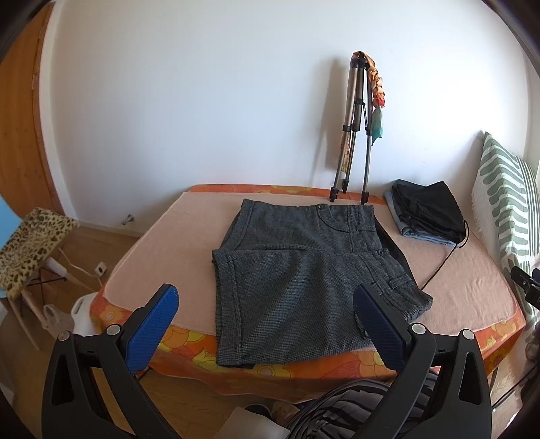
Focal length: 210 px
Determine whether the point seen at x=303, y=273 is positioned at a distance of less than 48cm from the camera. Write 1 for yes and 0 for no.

1

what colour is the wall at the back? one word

White

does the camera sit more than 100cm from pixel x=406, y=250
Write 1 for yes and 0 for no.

0

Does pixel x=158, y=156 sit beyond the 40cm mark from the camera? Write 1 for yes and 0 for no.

1

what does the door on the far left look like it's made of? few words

Brown wood

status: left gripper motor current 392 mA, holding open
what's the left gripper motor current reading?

The left gripper motor current is 392 mA.

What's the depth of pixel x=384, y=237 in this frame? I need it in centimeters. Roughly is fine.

45

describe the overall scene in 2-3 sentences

A dark grey garment is laid out on a flat surface with a pale pinkish cover and a patterned orange border, with a folded dark cloth near the back right corner. A tripod with colourful fabric hanging from it stands against a plain wall behind. Dark gripper fingers with blue parts reach in from the lower left and lower right.

